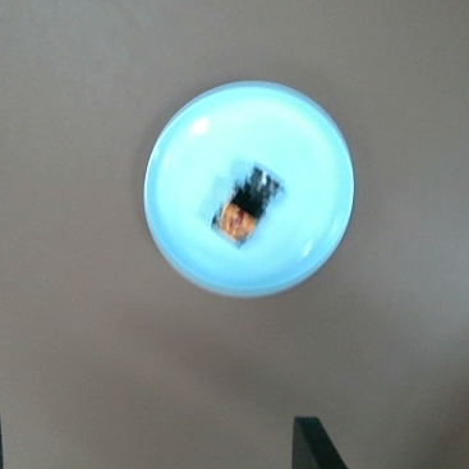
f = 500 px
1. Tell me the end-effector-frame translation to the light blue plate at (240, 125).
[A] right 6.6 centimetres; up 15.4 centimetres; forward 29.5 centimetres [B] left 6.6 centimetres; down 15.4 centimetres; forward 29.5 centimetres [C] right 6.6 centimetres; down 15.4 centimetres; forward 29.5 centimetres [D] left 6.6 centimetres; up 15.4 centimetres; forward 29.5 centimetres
A
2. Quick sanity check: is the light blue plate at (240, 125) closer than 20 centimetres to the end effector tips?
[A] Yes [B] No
B
